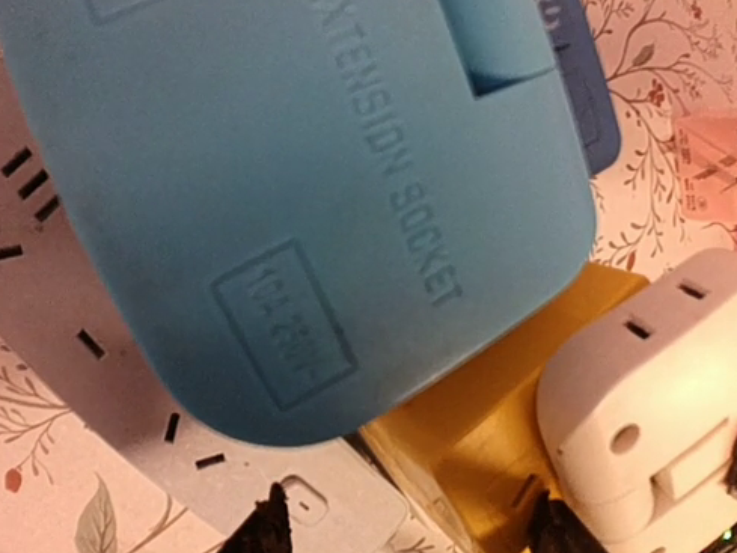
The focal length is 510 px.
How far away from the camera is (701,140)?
0.754 feet

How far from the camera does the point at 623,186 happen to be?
22.6 cm

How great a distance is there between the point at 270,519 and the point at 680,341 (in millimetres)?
75

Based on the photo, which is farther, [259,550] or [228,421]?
[259,550]

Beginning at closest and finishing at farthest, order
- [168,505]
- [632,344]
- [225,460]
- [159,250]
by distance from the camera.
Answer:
1. [159,250]
2. [632,344]
3. [225,460]
4. [168,505]

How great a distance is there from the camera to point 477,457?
3.16 inches

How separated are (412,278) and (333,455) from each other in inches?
4.03

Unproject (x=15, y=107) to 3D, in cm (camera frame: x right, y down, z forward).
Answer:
(-7.6, -3.5, 8.9)

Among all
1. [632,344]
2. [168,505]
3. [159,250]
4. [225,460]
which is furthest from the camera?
[168,505]

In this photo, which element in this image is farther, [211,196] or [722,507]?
[722,507]

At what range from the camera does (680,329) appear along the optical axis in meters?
0.07

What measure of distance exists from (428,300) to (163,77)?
3.2cm

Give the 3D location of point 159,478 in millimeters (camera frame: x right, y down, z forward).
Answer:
(-53, 50, 115)

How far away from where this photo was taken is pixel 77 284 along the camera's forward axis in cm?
10.1

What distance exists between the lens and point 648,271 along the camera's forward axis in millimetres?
247

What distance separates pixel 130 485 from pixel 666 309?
0.491 ft

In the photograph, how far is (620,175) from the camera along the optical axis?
224 mm

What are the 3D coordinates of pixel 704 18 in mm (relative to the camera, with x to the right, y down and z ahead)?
(217, -169, 255)

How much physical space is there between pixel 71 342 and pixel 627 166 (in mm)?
240

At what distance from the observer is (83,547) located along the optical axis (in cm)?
13.2

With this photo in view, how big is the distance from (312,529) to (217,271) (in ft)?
0.40

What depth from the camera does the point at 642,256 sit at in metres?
0.24
